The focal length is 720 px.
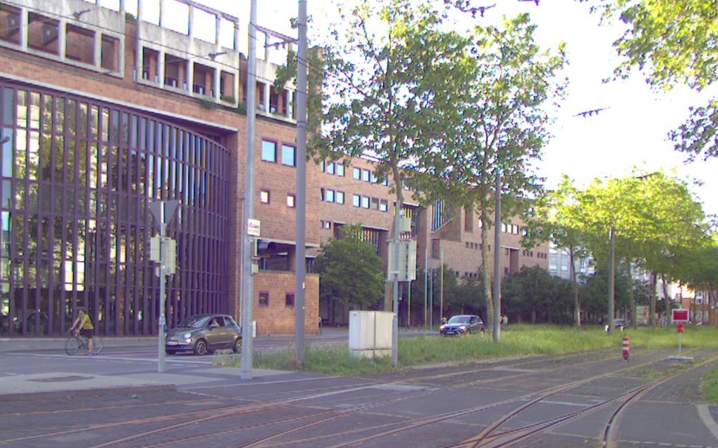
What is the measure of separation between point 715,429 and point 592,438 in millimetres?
1489

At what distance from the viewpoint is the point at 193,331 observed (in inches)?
1005

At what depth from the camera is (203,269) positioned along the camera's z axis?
142 ft

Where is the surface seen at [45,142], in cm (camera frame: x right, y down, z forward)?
(-1523, -384, 3417)

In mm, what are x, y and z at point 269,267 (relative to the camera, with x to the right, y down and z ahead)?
(-6073, 2827, 48686)

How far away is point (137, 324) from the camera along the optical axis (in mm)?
37409

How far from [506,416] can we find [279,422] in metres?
3.00

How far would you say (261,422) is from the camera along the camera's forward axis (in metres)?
8.40

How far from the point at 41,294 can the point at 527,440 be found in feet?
101

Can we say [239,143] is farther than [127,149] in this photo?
No

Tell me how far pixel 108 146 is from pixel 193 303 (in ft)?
34.0

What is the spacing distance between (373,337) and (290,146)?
6312 mm

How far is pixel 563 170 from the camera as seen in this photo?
171 ft

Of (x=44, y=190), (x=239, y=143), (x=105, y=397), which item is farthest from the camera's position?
(x=44, y=190)

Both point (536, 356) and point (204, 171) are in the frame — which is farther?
point (204, 171)

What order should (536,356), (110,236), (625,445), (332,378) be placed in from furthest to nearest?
(110,236), (536,356), (332,378), (625,445)

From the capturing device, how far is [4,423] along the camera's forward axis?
793 centimetres

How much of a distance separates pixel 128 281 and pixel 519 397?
29.7 m

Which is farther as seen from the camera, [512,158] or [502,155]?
[512,158]

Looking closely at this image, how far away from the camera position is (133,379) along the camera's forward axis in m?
12.6

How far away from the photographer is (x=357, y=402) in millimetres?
10439

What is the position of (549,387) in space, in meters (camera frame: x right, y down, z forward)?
(3.35, 2.80, 13.00)

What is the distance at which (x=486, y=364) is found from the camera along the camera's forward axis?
17930 millimetres
